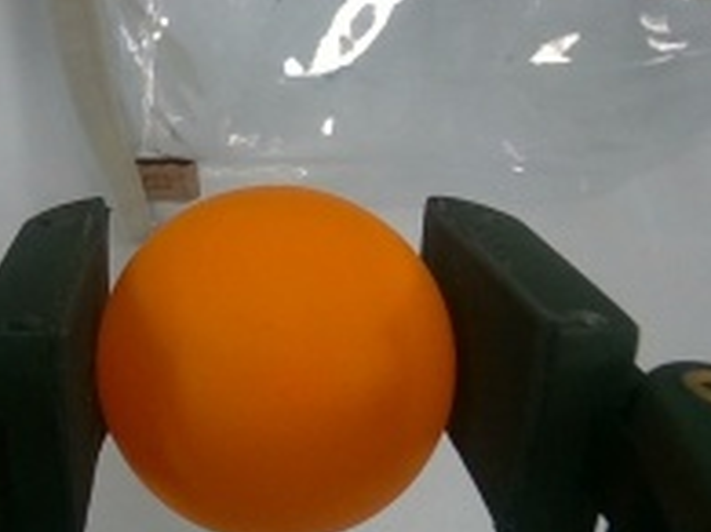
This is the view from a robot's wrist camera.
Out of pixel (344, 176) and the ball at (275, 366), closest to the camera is the ball at (275, 366).
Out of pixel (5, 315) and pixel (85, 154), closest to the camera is pixel (5, 315).
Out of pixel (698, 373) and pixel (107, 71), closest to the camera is pixel (698, 373).
